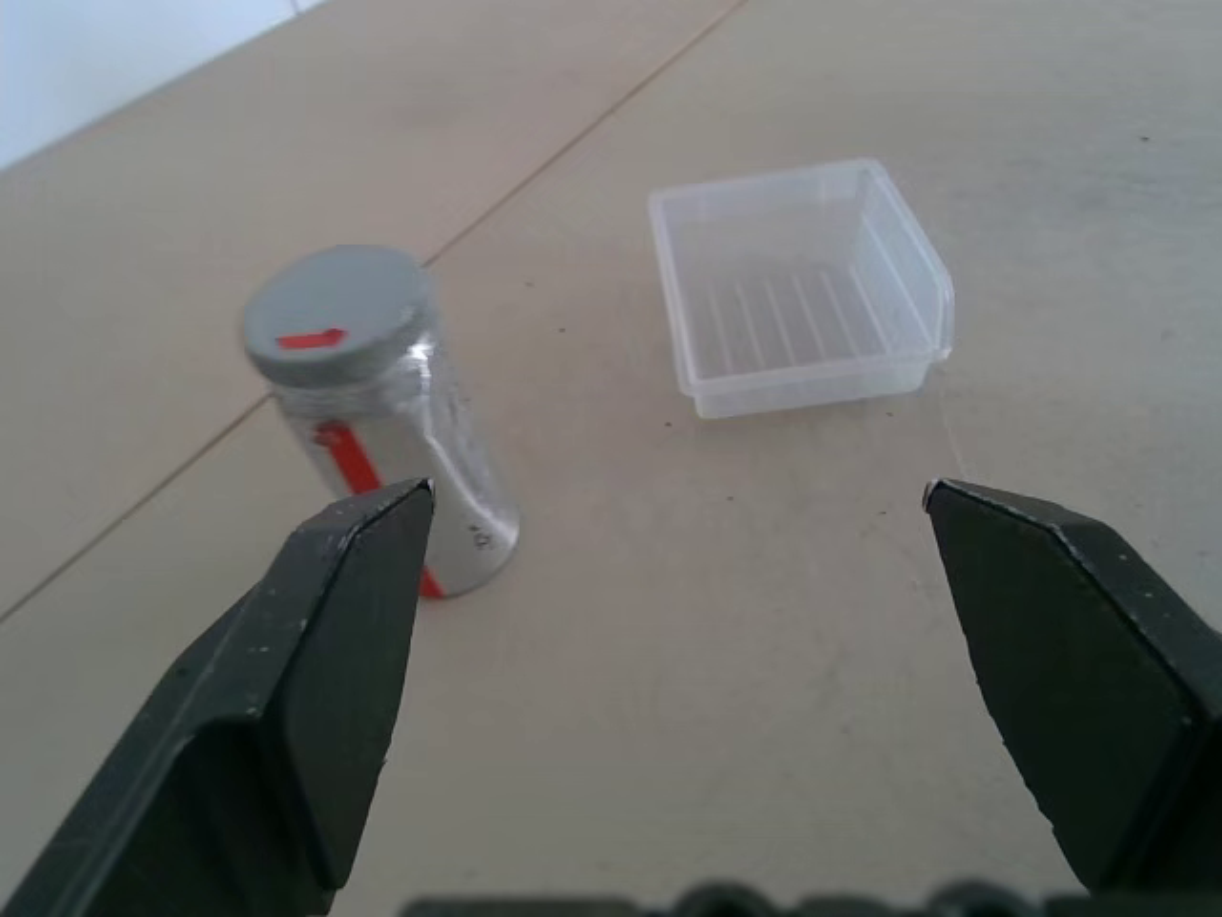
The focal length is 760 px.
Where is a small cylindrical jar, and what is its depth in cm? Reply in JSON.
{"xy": [340, 329], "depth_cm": 18.6}
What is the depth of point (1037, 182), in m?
0.35
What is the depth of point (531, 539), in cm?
25.5
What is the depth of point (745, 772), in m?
0.19
